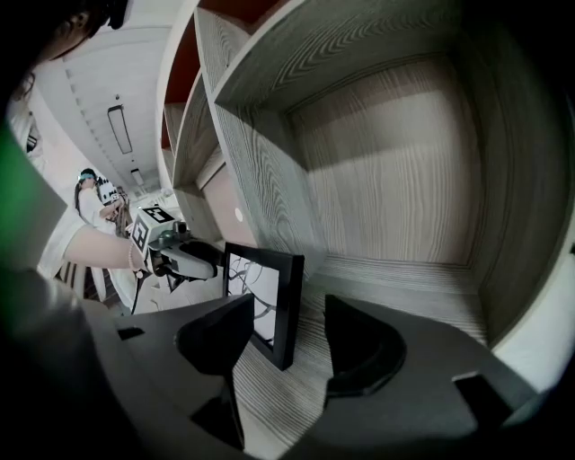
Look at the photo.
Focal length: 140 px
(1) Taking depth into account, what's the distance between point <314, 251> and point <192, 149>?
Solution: approximately 40.5 centimetres
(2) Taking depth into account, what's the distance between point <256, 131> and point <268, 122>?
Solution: approximately 3.1 centimetres
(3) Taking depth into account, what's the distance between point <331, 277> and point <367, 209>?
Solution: approximately 12.0 centimetres
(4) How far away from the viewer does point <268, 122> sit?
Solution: approximately 15.8 centimetres
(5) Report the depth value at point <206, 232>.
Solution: approximately 63.5 centimetres
